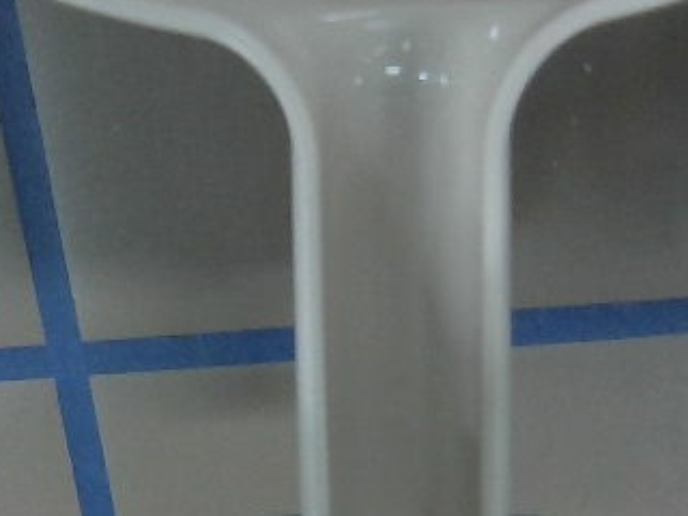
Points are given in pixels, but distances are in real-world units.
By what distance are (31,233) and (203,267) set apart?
0.147ft

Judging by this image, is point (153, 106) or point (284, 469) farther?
point (284, 469)

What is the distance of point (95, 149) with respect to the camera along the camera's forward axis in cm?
25.1

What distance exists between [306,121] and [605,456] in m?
0.16

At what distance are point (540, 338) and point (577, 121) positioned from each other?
0.06m

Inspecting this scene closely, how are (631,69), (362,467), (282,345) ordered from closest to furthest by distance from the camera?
(362,467) < (631,69) < (282,345)

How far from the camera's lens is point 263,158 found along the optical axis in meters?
0.25

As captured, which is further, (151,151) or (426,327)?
(151,151)

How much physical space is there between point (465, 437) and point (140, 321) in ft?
0.42

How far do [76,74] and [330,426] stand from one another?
130 mm

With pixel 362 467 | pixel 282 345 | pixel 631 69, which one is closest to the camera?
pixel 362 467

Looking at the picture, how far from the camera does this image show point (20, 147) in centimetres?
25.2

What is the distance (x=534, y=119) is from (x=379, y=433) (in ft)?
0.37

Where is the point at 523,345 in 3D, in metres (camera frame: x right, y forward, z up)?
(0.047, 0.262, -0.023)

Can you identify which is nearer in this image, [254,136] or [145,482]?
[254,136]

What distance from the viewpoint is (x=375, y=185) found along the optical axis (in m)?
0.16

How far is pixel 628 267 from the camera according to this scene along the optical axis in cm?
25.5

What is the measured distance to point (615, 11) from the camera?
0.529 ft

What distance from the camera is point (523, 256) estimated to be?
255 mm

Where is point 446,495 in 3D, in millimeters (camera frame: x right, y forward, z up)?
(16, 160, -38)

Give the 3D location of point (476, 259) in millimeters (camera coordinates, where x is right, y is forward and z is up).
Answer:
(21, 159, 0)

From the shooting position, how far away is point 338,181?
0.528 feet

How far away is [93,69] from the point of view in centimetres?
24.6
